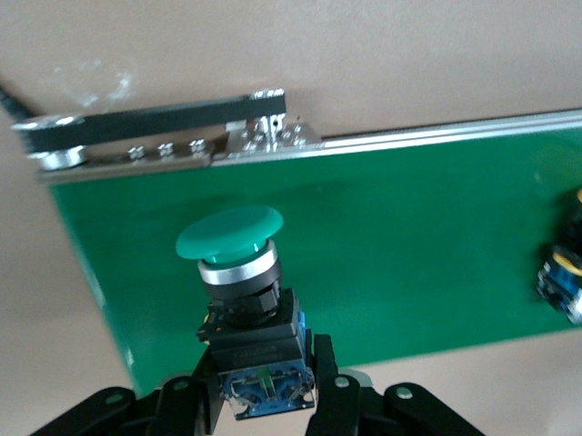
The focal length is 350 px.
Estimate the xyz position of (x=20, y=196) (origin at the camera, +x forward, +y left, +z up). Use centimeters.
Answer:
(22.7, 17.8, 1.6)

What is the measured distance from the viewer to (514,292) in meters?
0.221

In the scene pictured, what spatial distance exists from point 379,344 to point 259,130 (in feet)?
0.498

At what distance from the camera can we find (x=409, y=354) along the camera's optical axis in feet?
0.761

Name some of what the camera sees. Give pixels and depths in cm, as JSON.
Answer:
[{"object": "green-capped button", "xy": [230, 237], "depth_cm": 11.7}]

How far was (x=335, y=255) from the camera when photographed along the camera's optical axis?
0.194 meters

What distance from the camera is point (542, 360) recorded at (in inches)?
14.71

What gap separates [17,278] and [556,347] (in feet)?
1.633

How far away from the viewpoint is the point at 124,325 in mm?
201

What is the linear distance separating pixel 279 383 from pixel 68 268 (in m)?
0.203

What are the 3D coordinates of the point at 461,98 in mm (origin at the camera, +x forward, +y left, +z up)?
(238, -114, 84)

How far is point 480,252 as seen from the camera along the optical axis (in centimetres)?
20.6

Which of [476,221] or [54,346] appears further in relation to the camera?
[54,346]

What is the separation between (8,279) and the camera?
25.0 cm

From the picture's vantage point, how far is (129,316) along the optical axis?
0.199 m

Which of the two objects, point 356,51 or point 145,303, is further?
point 356,51

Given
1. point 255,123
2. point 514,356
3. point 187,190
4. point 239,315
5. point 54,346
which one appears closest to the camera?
point 239,315

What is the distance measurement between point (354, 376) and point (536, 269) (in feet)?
0.525
